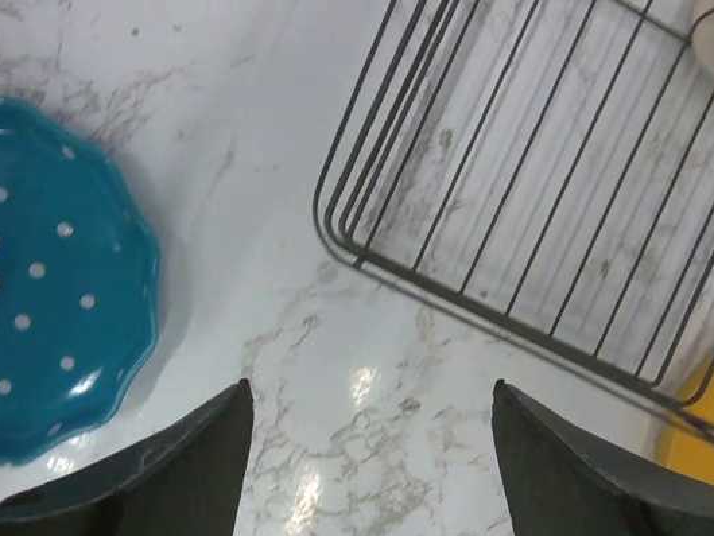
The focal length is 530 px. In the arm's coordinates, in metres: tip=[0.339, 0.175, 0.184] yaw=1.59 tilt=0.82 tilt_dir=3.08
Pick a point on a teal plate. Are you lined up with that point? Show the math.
Teal plate: pixel (31, 270)
Going straight down, the gripper lands at: (349, 345)
Gap right in the picture ≈ -0.175 m
Gap up in the picture ≈ 0.044 m
Picture right, in the arm's axes = (cos(yaw), sin(yaw)) = (cos(1.59), sin(1.59)) = (-0.019, 1.000)
Picture up, in the arm's axes = (-sin(yaw), cos(yaw)) = (-1.000, -0.019)
Move = gap right × picture right + gap up × picture up = -0.175 × (-0.019, 1.000) + 0.044 × (-1.000, -0.019) = (-0.041, -0.176) m
Target = tip + move = (0.339, 0.175) + (-0.041, -0.176) = (0.298, -0.001) m
Length of the move = √((-0.041)² + (-0.176)²) = 0.181 m
Lined up (within 0.02 m)? 0.181 ≥ 0.02, so no
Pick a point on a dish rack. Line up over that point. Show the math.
Dish rack: pixel (557, 202)
Going straight down, the gripper lands at: (349, 345)
Gap right in the picture ≈ 0.128 m
Gap up in the picture ≈ 0.087 m
Picture right, in the arm's axes = (cos(yaw), sin(yaw)) = (cos(1.59), sin(1.59)) = (-0.019, 1.000)
Picture up, in the arm's axes = (-sin(yaw), cos(yaw)) = (-1.000, -0.019)
Move = gap right × picture right + gap up × picture up = 0.128 × (-0.019, 1.000) + 0.087 × (-1.000, -0.019) = (-0.089, 0.126) m
Target = tip + move = (0.339, 0.175) + (-0.089, 0.126) = (0.250, 0.301) m
Length of the move = √((-0.089)² + 0.126²) = 0.154 m
Lined up before the move (within 0.02 m)? 0.154 ≥ 0.02, so no
